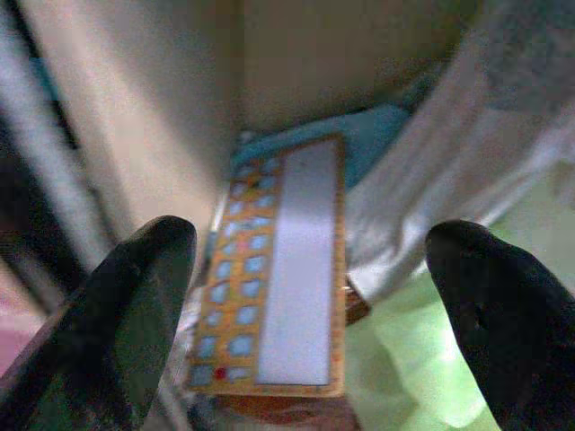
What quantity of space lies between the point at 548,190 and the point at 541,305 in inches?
10.00

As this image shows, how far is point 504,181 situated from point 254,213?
1.067ft

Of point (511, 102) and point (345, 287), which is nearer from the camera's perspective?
point (511, 102)

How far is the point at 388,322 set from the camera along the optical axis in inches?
13.41

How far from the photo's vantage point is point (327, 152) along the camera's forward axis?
52.8cm

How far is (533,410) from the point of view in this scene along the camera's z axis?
6.1 centimetres

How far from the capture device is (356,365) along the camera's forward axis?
0.367 m

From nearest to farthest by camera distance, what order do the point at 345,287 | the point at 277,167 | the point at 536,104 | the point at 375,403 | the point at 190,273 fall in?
1. the point at 190,273
2. the point at 536,104
3. the point at 375,403
4. the point at 345,287
5. the point at 277,167

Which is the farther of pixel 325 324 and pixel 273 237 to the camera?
pixel 273 237

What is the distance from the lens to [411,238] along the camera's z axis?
0.386m

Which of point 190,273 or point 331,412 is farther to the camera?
point 331,412

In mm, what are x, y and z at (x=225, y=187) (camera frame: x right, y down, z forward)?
(-99, -42, 561)

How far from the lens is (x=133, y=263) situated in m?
0.069

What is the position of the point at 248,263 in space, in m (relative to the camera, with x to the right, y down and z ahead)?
(-0.055, 0.064, 0.483)

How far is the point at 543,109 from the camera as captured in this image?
262 millimetres

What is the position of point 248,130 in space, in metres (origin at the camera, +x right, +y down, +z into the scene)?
(-0.063, -0.125, 0.544)

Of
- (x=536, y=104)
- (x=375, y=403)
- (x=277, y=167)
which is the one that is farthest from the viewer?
(x=277, y=167)

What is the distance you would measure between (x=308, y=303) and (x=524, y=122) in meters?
0.277

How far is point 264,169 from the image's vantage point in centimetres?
55.4

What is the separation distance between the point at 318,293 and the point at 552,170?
0.259 m

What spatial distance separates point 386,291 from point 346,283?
5.7cm

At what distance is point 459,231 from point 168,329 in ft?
0.239

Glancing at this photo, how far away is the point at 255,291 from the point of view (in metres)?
0.456
